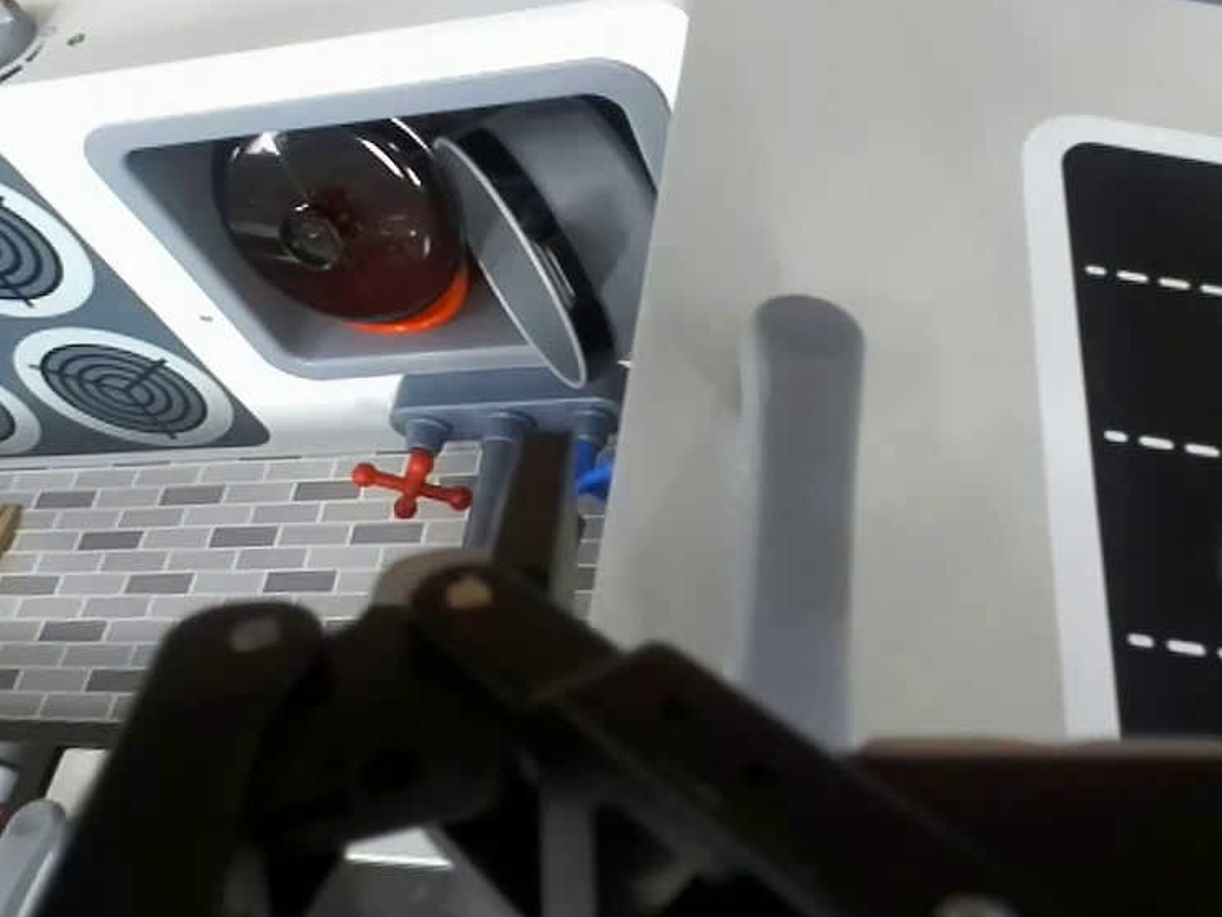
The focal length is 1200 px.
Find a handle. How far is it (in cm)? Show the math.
Pixel: (802, 508)
Endpoints: (745, 518), (853, 522)
Size in pixels = sqrt((853 - 745)^2 + (522 - 518)^2) = 108 px
True size ≈ 1.5 cm
Depth = focal length * true size / size in pixels = 1200 * 1.5 / 108 = 16.7 cm
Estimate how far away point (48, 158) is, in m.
0.517
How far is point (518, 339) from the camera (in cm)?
59.6
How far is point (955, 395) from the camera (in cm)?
22.0
